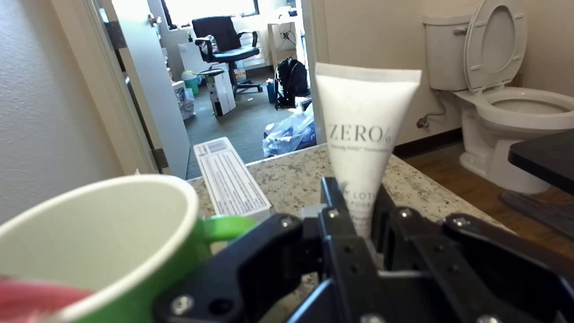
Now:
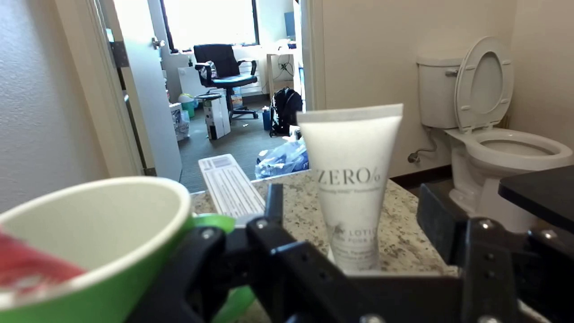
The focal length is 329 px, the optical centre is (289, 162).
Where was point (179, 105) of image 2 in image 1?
[182, 83]
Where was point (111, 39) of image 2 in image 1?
[105, 19]
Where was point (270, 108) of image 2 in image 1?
[274, 80]
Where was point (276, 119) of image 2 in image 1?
[281, 91]
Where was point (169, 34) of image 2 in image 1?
[166, 9]
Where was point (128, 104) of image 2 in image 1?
[130, 86]
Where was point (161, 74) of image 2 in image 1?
[161, 53]
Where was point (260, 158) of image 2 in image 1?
[267, 132]
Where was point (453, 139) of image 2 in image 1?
[463, 102]
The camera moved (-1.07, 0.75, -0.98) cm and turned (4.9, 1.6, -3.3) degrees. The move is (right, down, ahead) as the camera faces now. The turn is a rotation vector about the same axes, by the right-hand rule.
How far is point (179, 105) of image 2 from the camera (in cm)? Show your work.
Match in image 1: (182, 83)
Lens distortion: small
Without the rotation = (182, 83) rotated by (-4.9, -1.6, 3.3) degrees = (178, 105)
Parallax in x = 178 - 179 = -1 px, too small to triangulate
Depth ≈ 291.4 cm
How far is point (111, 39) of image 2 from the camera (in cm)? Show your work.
Match in image 1: (105, 19)
Lens distortion: small
Without the rotation = (105, 19) rotated by (-4.9, -1.6, 3.3) degrees = (107, 39)
Parallax in x = 107 - 111 = -4 px, too small to triangulate
Depth ≈ 135.9 cm
